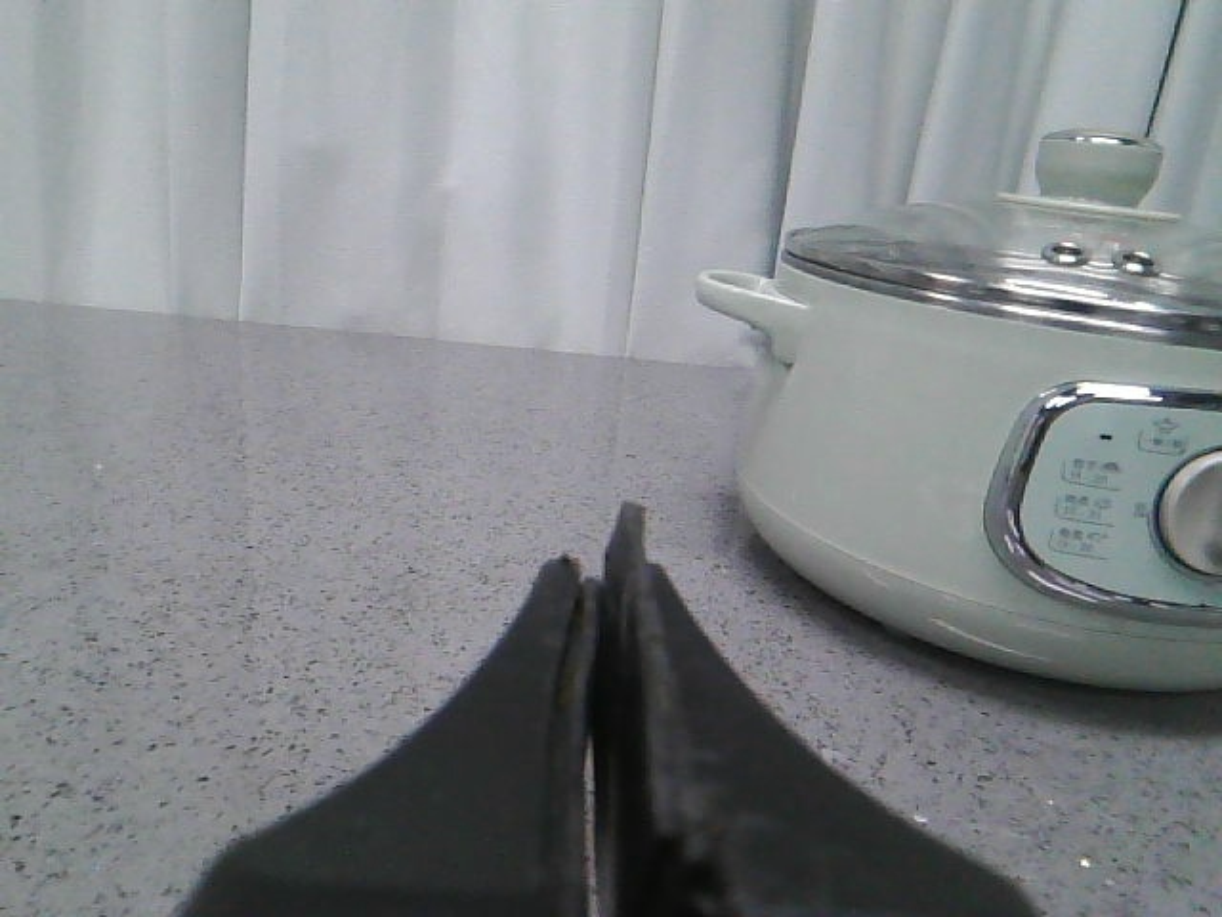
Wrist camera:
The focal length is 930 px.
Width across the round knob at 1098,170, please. 0.027 m
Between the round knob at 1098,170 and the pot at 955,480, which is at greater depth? the round knob
